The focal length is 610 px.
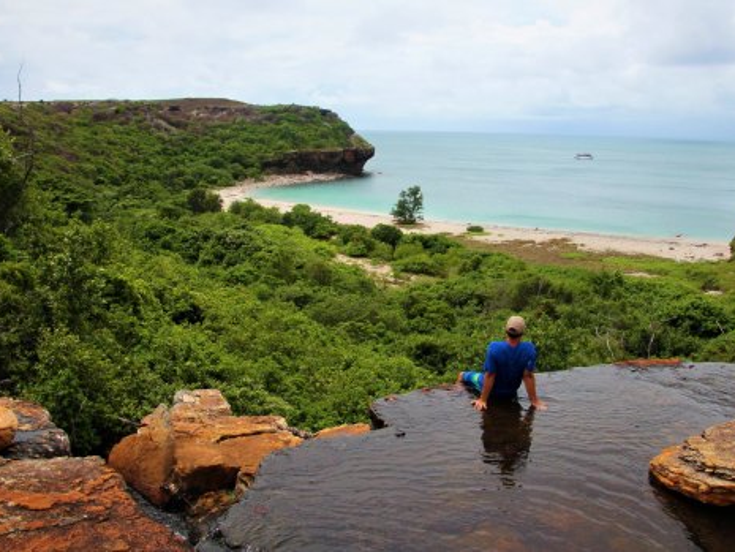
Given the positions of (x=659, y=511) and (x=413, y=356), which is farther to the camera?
(x=413, y=356)

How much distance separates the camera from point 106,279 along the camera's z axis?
17066mm

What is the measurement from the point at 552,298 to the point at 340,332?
35.7ft

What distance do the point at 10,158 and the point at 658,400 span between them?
19.6m

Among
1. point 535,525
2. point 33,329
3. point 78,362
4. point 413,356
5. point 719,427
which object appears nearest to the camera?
point 535,525

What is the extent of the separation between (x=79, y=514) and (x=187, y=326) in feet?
38.3

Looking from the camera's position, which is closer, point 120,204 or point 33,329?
point 33,329

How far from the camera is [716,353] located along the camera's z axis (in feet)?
55.5

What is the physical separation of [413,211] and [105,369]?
56.7m

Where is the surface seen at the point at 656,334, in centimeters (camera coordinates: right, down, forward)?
(942, 191, 1933)

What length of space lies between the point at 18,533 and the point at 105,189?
165 feet

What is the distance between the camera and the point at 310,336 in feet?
60.1

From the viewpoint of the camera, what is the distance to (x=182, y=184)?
71948mm

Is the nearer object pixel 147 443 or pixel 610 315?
pixel 147 443

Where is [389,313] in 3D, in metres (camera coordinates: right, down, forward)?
(0.83, 1.39, 22.38)

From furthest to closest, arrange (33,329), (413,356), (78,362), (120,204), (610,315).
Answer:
(120,204) > (610,315) > (413,356) > (33,329) > (78,362)

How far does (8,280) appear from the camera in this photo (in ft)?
48.2

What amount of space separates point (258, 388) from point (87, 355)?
127 inches

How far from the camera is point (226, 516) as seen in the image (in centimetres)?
638

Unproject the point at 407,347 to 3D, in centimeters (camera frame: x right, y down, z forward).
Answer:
(124, 221, 1896)

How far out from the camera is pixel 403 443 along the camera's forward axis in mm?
8048

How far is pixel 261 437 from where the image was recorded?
856 centimetres

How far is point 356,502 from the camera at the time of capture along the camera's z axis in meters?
6.49
